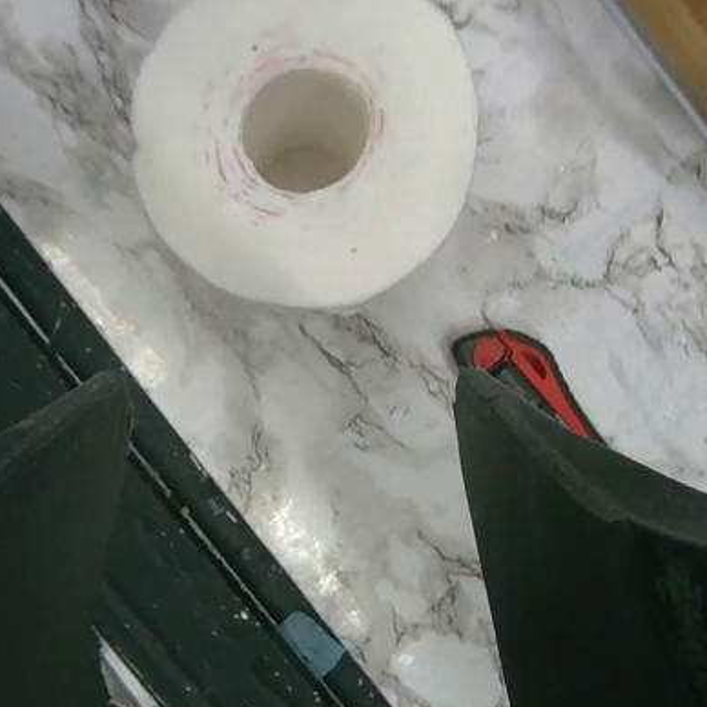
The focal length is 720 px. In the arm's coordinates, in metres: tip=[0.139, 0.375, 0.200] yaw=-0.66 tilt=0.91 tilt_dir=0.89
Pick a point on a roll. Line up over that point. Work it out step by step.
Roll: at (305, 126)
Where the gripper would land: (294, 352)
Gap right in the picture ≈ 0.005 m
Gap up in the picture ≈ 0.082 m
Picture right, in the arm's axes = (cos(yaw), sin(yaw)) = (cos(-0.66), sin(-0.66)) = (0.790, -0.613)
Picture up, in the arm's axes = (-sin(yaw), cos(yaw)) = (0.613, 0.790)
Move = gap right × picture right + gap up × picture up = 0.005 × (0.790, -0.613) + 0.082 × (0.613, 0.790) = (0.054, 0.062) m
Target = tip + move = (0.139, 0.375) + (0.054, 0.062) = (0.193, 0.437) m
Distance to move = √(0.054² + 0.062²) = 0.082 m
Lined up already (within 0.02 m)? 0.082 ≥ 0.02, so no
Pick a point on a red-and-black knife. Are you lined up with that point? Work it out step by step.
Red-and-black knife: at (532, 381)
Where the gripper would land: (294, 352)
Gap right in the picture ≈ 0.107 m
Gap up in the picture ≈ -0.013 m
Picture right, in the arm's axes = (cos(yaw), sin(yaw)) = (cos(-0.66), sin(-0.66)) = (0.790, -0.613)
Picture up, in the arm's axes = (-sin(yaw), cos(yaw)) = (0.613, 0.790)
Move = gap right × picture right + gap up × picture up = 0.107 × (0.790, -0.613) + (-0.013) × (0.613, 0.790) = (0.077, -0.076) m
Target = tip + move = (0.139, 0.375) + (0.077, -0.076) = (0.216, 0.299) m
Distance to move = √(0.077² + (-0.076)²) = 0.108 m
Lined up (within 0.02 m)? 0.108 ≥ 0.02, so no
